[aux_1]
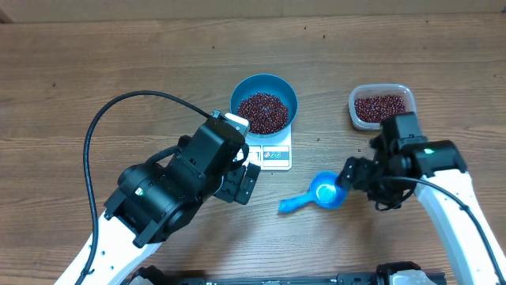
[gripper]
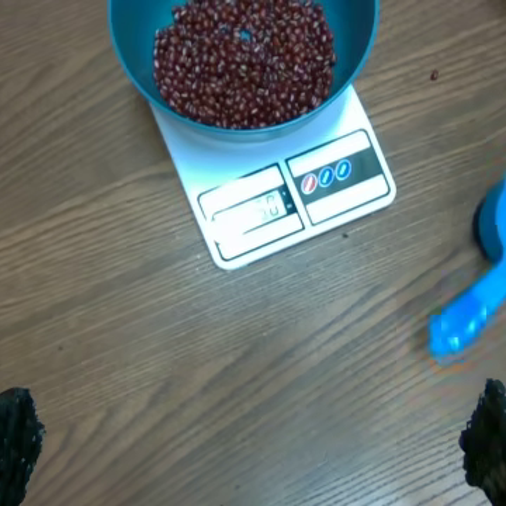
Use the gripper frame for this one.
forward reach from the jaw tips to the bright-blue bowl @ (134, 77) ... 222 mm
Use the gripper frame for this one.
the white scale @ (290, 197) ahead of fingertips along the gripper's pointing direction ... 266 mm
